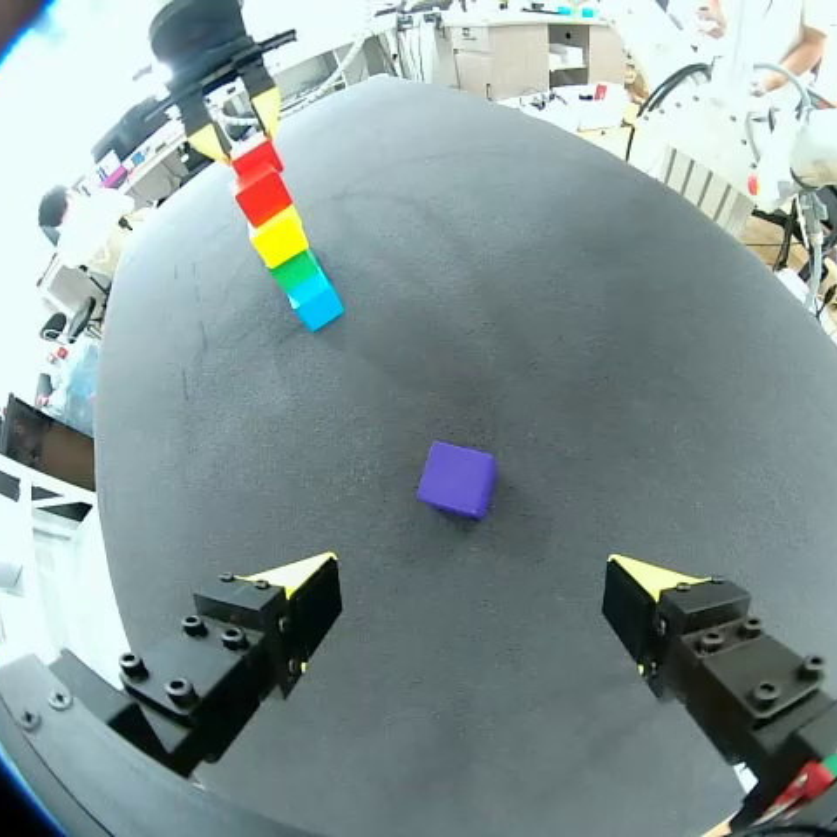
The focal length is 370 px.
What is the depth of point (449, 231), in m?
0.275
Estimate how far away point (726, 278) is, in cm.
23.3
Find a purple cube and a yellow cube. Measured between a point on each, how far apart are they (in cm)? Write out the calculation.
Purple cube: pixel (459, 475), depth ≈ 17.4 cm
Yellow cube: pixel (276, 239), depth ≈ 18.5 cm
Offset in the image plane ≈ 18.2 cm
Depth offset = 18.5 − 17.4 = 1.1 cm
Total distance = √(offset in the image plane² + depth offset²) = √(18.2² + 1.1²) = 18.2 cm
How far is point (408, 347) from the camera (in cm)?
23.7
